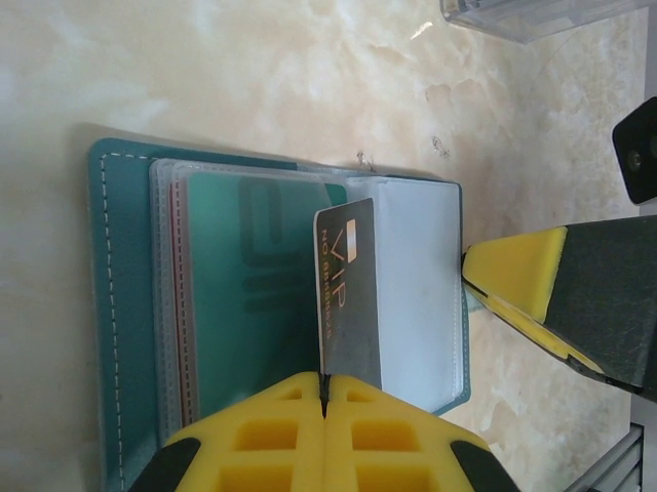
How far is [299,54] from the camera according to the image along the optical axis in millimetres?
129

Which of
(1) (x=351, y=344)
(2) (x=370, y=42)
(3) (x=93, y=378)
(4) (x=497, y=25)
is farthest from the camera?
(4) (x=497, y=25)

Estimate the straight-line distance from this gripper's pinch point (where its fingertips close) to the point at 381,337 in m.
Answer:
0.055

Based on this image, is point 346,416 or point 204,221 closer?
point 346,416

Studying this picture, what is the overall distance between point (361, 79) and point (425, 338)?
103 millimetres

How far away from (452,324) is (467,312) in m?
0.017

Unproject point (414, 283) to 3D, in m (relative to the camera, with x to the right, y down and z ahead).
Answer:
(0.036, 0.013, 0.156)

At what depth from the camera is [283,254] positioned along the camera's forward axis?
0.112m

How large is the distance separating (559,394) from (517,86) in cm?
22.5

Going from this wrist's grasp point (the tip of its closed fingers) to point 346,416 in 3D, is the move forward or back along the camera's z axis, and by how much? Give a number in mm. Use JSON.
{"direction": "back", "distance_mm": 23}

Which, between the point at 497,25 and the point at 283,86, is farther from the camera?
the point at 497,25

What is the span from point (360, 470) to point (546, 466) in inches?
12.00

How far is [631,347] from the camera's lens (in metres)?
0.131

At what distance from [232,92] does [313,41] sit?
0.127 feet

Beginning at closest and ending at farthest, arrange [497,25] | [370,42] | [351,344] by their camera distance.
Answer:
[351,344], [370,42], [497,25]

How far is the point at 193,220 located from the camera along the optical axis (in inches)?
3.75

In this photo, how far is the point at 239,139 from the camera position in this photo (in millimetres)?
115

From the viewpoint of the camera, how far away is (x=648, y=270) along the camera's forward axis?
13.2 cm

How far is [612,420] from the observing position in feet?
1.346

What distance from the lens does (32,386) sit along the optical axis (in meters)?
0.083

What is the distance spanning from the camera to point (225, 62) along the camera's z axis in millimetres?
112

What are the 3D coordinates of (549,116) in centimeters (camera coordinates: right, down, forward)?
(15.8, -9.3, 27.8)

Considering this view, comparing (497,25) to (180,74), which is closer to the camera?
(180,74)

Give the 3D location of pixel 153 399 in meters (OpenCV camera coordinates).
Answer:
(-0.040, 0.035, 0.094)

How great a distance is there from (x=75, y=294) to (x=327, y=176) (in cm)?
7.5

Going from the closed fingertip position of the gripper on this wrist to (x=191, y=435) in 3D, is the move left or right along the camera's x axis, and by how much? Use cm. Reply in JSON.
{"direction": "left", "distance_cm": 2.2}

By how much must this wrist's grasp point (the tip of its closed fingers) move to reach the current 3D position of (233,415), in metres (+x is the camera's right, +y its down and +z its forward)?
(-0.016, -0.005, -0.023)
